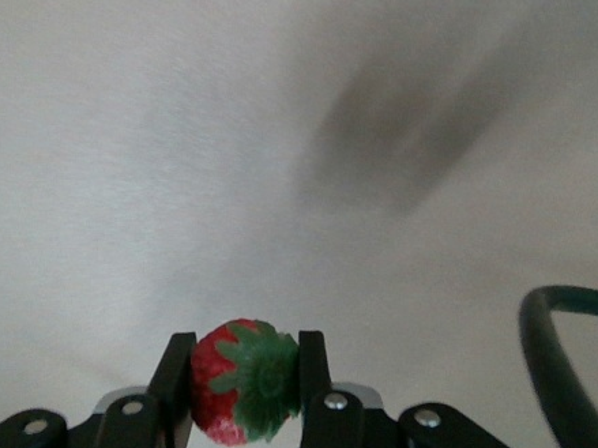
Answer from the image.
Q1. For a two-finger grasp, how wide is the strawberry? In centimeters, please.
A1. 2.6 centimetres

Q2. How far away from the viewer does the strawberry sit? In centimeters, please.
A2. 13.1 centimetres

